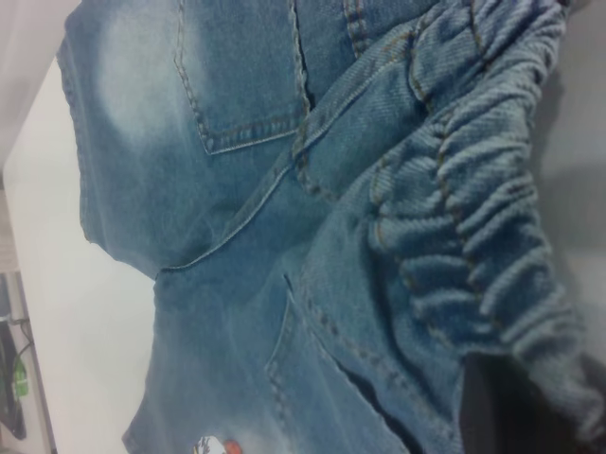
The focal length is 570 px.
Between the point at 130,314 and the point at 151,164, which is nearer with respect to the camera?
the point at 151,164

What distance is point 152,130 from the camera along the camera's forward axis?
0.390m

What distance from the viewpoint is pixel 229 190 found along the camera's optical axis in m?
0.341

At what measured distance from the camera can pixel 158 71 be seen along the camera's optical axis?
1.228 feet

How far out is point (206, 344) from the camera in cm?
37.2

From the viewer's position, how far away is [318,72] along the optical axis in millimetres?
271

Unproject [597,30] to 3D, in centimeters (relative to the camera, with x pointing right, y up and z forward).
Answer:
(8.9, 6.0, 17.2)

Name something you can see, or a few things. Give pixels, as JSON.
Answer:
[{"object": "ruched waistband", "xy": [473, 209]}]

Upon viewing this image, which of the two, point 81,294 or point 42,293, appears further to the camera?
point 42,293

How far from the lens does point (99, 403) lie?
64.4 cm

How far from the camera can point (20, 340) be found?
1.646 meters

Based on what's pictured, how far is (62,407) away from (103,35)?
56.6 centimetres

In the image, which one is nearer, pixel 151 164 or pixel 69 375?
pixel 151 164

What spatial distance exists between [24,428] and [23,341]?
0.310m

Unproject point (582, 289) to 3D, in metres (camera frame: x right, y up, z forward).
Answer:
(0.092, -0.019, 0.187)

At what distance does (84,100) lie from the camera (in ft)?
1.486

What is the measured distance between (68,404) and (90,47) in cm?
51.0

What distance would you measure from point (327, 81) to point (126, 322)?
35.7 cm
